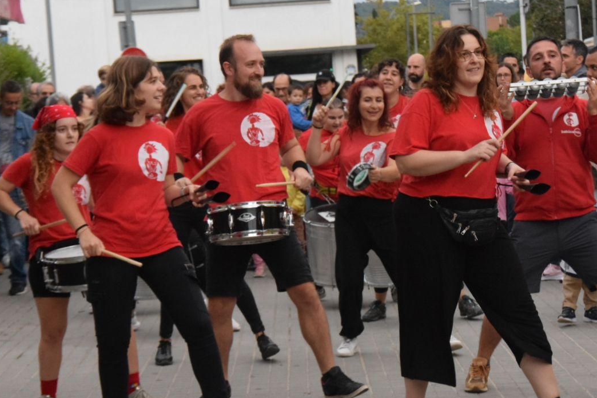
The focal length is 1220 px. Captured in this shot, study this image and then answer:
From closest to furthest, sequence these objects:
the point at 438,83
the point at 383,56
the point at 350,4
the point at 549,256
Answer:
1. the point at 438,83
2. the point at 549,256
3. the point at 350,4
4. the point at 383,56

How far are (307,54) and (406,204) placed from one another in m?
32.7

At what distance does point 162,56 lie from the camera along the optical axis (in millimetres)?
38536

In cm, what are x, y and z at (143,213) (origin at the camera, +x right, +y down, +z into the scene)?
(-76, 7, 601)

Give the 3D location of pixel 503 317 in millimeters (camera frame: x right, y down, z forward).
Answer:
(979, 564, 5837)

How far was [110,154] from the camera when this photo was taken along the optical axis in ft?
19.6

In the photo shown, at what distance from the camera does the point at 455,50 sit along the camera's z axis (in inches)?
229

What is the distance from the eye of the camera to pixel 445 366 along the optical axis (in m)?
5.87

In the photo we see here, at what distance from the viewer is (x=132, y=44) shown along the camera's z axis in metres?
28.9

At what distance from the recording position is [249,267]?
539 inches

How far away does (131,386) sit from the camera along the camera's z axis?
6942mm

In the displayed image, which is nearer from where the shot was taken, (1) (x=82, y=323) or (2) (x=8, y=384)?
(2) (x=8, y=384)

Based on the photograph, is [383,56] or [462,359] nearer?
[462,359]

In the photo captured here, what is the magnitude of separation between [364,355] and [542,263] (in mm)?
1895

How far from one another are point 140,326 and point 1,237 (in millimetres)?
3746

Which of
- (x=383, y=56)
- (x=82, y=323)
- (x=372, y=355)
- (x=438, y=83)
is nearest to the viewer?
(x=438, y=83)

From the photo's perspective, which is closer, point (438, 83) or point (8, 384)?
point (438, 83)

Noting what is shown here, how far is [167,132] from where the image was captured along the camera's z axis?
6244 mm

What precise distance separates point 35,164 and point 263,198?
1.36m

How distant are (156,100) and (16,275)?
264 inches

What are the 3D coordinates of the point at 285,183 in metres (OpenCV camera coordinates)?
(-0.07, -0.08, 6.61)

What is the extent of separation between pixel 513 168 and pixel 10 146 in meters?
7.68

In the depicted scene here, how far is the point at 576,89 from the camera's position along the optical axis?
6.38 meters
